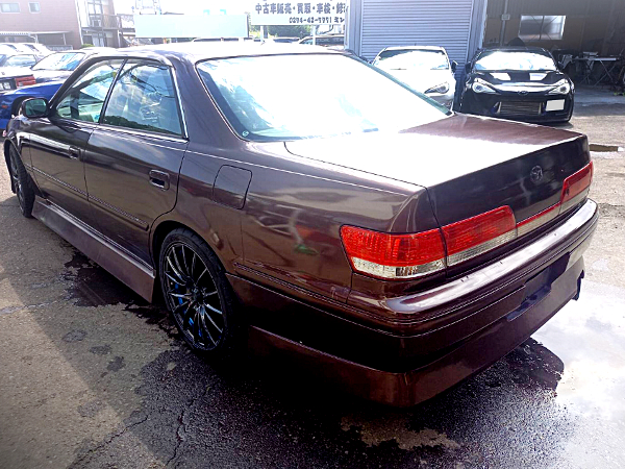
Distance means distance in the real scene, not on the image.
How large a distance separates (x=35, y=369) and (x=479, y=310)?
2152 millimetres

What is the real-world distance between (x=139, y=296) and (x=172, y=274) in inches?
29.9

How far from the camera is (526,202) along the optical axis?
202 centimetres

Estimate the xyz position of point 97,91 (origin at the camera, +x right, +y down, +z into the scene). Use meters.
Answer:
(-1.39, -0.92, 3.27)

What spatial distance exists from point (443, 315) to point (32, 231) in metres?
3.91

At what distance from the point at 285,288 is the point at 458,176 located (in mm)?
758

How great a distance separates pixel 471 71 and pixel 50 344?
9055mm

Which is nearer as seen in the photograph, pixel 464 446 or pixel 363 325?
pixel 363 325

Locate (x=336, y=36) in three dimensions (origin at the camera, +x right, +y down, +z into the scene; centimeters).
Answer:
(112, -901, 2325)

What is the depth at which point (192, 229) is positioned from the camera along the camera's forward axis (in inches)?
94.2

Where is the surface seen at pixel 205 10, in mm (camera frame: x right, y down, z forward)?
(-7410, -15505, 35223)

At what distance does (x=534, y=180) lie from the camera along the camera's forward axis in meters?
2.06

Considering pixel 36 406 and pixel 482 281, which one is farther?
pixel 36 406

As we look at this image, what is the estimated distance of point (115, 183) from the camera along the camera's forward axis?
2.86 metres

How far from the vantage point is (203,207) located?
224 cm

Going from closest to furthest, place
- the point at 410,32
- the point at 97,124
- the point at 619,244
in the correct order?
the point at 97,124 < the point at 619,244 < the point at 410,32

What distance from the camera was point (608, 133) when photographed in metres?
8.55

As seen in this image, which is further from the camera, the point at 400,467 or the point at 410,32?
the point at 410,32

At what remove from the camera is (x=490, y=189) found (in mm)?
1858

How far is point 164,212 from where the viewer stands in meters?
2.51

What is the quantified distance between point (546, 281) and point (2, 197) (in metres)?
5.36

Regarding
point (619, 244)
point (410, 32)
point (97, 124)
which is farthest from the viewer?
point (410, 32)

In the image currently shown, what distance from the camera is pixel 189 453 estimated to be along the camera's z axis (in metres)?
2.03
